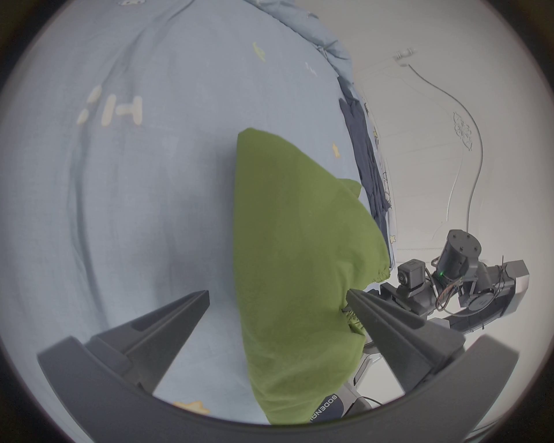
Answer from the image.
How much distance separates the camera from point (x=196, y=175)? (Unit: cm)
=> Along the camera's viewing axis, point (x=196, y=175) is 10 cm out.
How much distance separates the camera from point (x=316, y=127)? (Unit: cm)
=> Along the camera's viewing axis, point (x=316, y=127) is 23 cm out.
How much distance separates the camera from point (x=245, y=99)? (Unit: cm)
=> Along the camera's viewing axis, point (x=245, y=99) is 13 cm out.
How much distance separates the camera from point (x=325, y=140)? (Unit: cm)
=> Along the camera's viewing axis, point (x=325, y=140) is 25 cm out.
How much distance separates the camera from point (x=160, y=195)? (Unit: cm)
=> Along the camera's viewing axis, point (x=160, y=195) is 8 cm out.
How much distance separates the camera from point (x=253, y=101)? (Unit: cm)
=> Along the camera's viewing axis, point (x=253, y=101) is 14 cm out.
